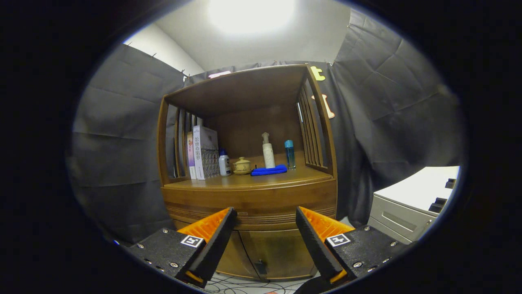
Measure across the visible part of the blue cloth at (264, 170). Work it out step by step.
Physical size ≈ 14.4 cm
Endpoints: (251, 172), (287, 168)
Size in the image = √((287 - 251)² + (172 - 168)²) = 36 px
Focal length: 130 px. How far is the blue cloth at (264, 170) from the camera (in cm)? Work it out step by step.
Distance = focal length × physical size / size in the image = 130 × 14.4 / 36 = 52.0 cm
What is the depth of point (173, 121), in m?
1.07
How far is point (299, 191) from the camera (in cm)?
29.2
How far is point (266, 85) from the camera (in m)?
0.46
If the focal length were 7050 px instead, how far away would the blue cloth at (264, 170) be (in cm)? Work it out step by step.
Distance = focal length × physical size / size in the image = 7050 × 14.4 / 36 = 2820.0 cm
